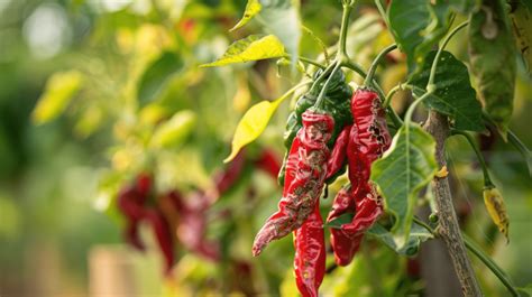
Based on the photo, the length of the cluster of chili peppers at <322, 167> is estimated at 142 mm.
Based on the photo, the length of the leaf with holes at <404, 175> is estimated at 72 mm.
Based on the photo, the length of the wrinkled chili pepper at <359, 173> is estimated at 112 mm.
Based on the photo, the length of the yellowing leaf at <255, 122> is estimated at 77 mm.
Width-wise, the leaf with holes at <404, 175> comes in at 34 mm.
Edge to edge, the cluster of chili peppers at <322, 167> spans 64 mm.
